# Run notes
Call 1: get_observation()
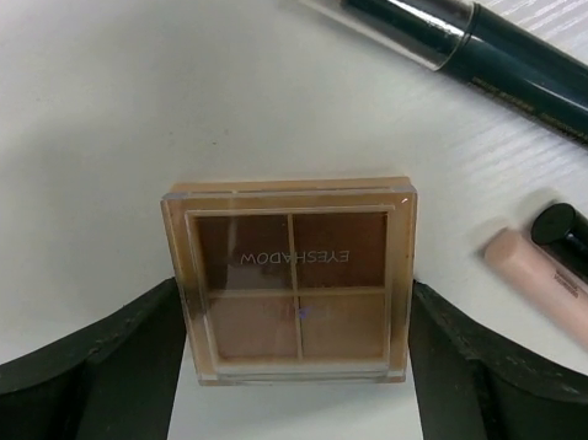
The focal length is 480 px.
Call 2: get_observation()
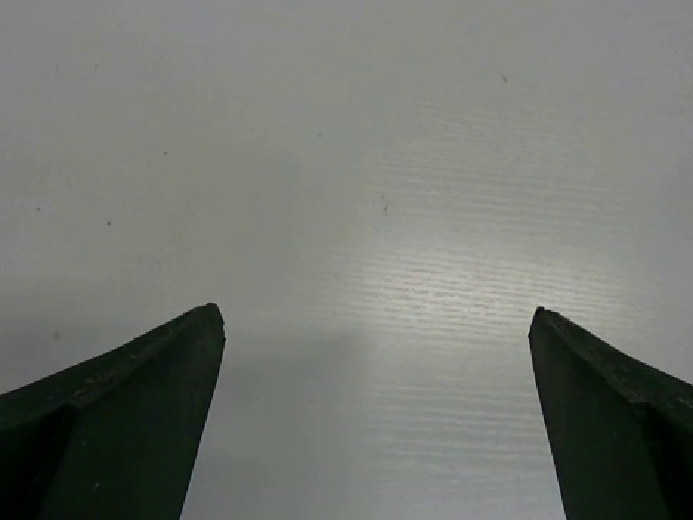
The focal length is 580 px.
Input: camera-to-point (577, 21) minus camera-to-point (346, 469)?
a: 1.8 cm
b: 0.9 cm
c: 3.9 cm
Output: c
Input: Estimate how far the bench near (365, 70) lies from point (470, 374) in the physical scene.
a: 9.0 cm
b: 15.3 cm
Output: b
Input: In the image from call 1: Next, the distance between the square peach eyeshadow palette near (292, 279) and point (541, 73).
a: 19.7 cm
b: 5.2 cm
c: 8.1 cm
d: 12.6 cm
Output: c
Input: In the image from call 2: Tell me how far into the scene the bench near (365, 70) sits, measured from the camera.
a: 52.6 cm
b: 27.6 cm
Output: b
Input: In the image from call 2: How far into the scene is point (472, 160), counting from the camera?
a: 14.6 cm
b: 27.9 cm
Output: b
